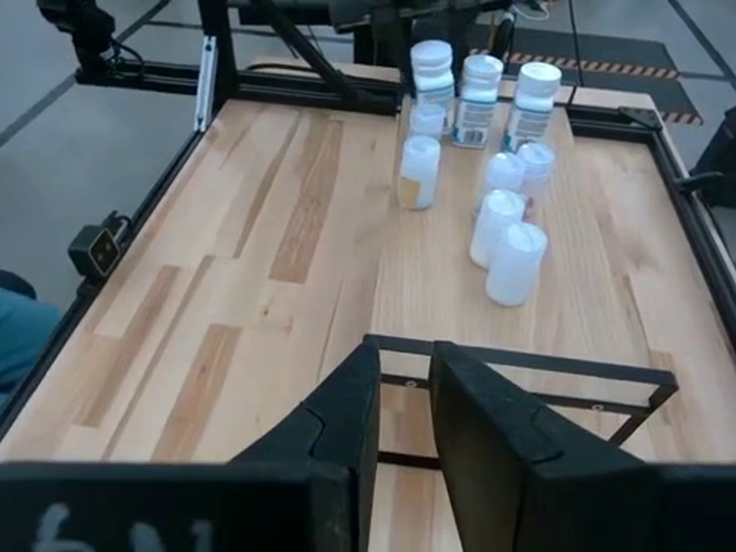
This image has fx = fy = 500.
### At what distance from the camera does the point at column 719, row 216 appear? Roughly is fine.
~2.00 metres

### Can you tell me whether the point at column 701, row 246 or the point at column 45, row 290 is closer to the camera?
The point at column 701, row 246

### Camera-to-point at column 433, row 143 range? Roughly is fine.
~0.43 metres

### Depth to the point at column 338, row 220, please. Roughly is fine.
~0.66 metres

